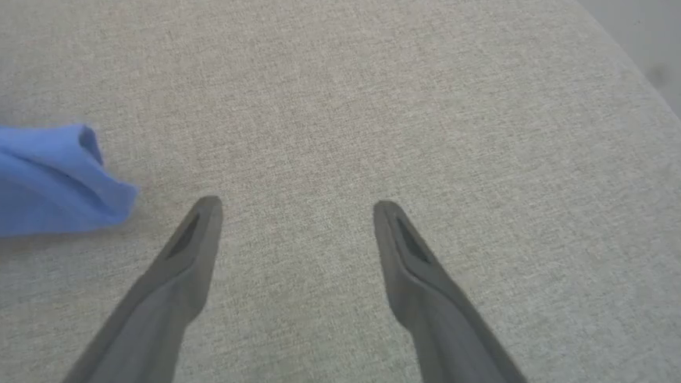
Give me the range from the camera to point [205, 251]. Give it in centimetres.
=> I'd say 8.9 cm.
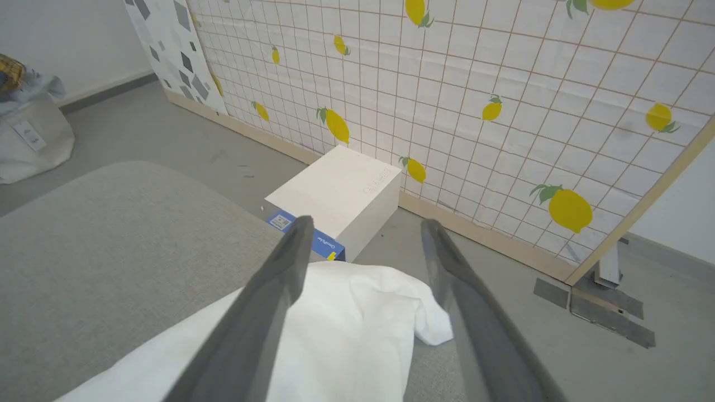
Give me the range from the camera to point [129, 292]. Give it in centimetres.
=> I'd say 25.0 cm.
